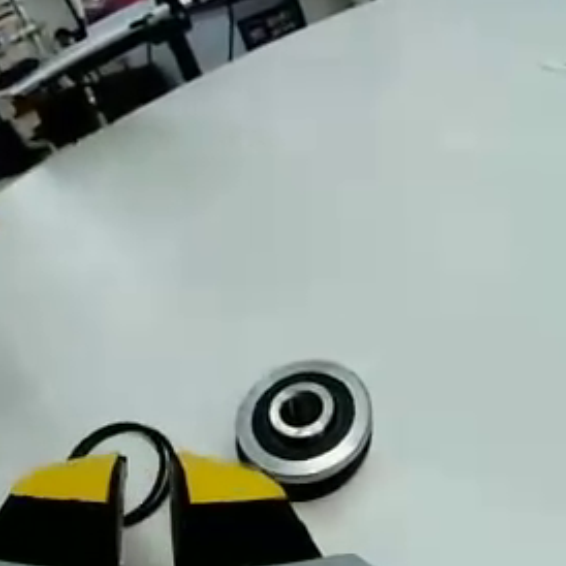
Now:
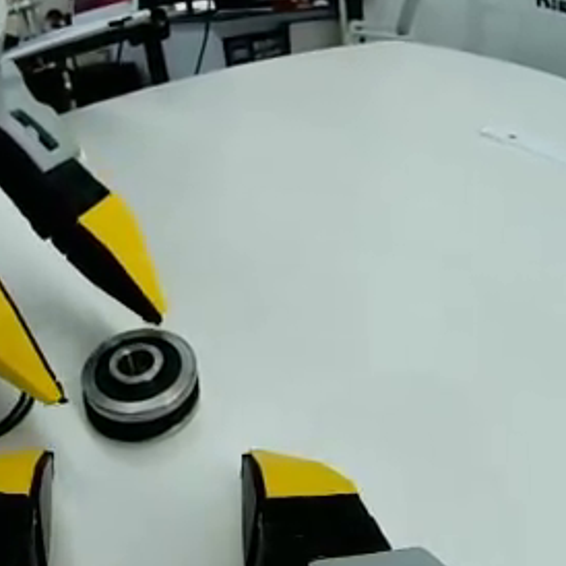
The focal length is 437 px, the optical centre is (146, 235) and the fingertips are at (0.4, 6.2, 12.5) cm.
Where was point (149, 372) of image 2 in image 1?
[319, 422]
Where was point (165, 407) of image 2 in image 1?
[344, 460]
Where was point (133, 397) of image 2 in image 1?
[303, 456]
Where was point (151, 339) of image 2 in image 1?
[313, 377]
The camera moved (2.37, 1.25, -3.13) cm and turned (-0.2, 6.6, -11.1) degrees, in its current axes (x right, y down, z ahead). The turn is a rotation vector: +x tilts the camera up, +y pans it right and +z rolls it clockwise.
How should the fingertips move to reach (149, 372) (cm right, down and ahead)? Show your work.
Same point in image 1: (319, 422)
Lens distortion: too large to triangulate
Depth ≈ 14.5 cm
Right of the camera ≈ 0.1 cm
Down from the camera ≈ 4.7 cm
Offset = (right, down, depth) - fingertips = (0.1, 4.7, 14.5) - (0.4, 6.2, 12.5) = (-0.3, -1.5, 2.0) cm
Between the fingers? no
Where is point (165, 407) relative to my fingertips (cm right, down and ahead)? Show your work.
Same point in image 1: (344, 460)
Lens distortion: too large to triangulate
Depth ≈ 13.6 cm
Right of the camera ≈ 0.6 cm
Down from the camera ≈ 5.6 cm
Offset = (right, down, depth) - fingertips = (0.6, 5.6, 13.6) - (0.4, 6.2, 12.5) = (0.2, -0.6, 1.1) cm
Between the fingers? maybe
